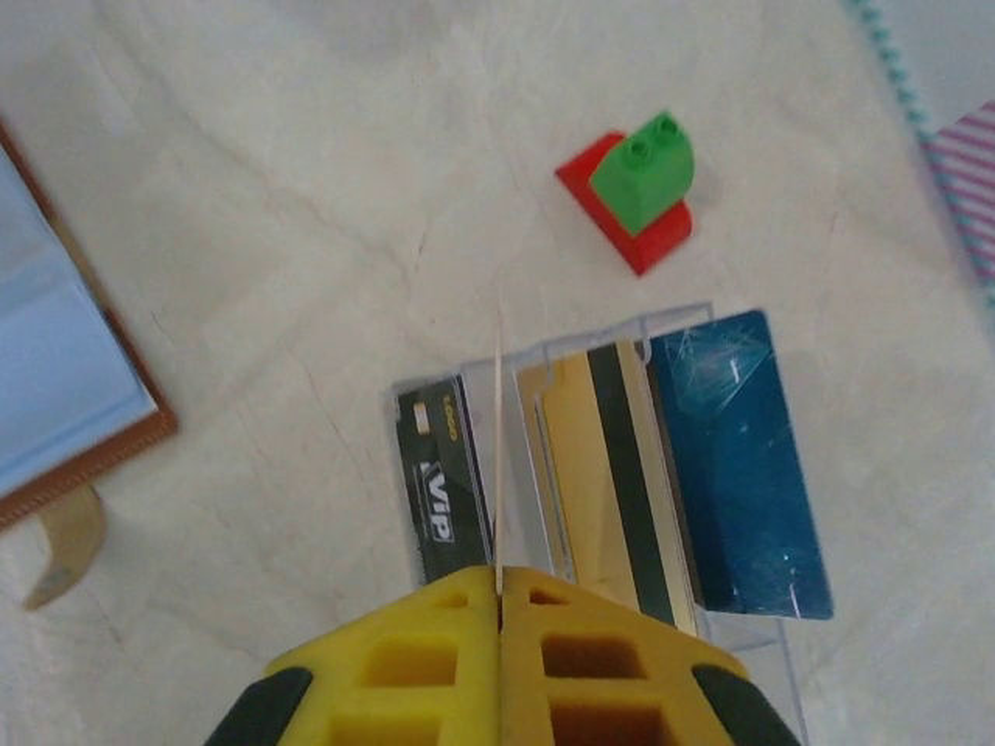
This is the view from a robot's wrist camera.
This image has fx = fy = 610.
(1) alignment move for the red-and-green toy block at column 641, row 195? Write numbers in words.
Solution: Two inches to the right; one inch up
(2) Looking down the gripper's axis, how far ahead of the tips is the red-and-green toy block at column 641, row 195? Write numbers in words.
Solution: Seven inches
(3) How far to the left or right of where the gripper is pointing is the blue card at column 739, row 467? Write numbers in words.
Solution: Three inches to the right
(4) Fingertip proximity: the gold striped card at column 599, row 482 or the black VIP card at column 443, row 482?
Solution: The gold striped card
